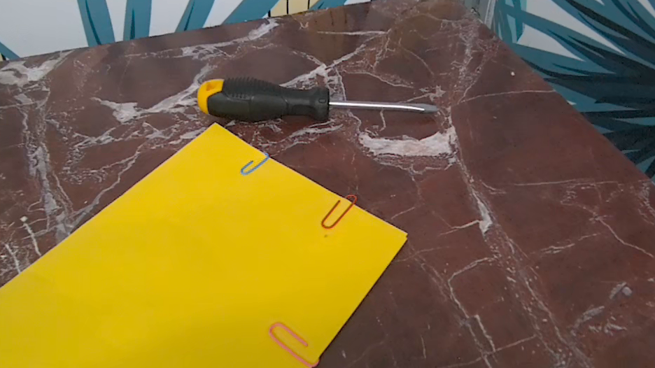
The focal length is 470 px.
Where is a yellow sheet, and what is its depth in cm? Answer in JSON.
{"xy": [106, 338], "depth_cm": 21.8}
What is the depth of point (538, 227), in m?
0.266
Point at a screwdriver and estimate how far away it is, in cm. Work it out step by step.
Pixel: (273, 99)
Opposite edges: (196, 97), (433, 111)
Apparent span = √((433 - 196)² + (111 - 97)²) = 237 px
Actual span ≈ 16.1 cm
Distance = focal length × actual span / apparent span = 470 × 16.1 / 237 = 31.9 cm
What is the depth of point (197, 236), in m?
0.259
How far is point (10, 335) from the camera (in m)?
0.218
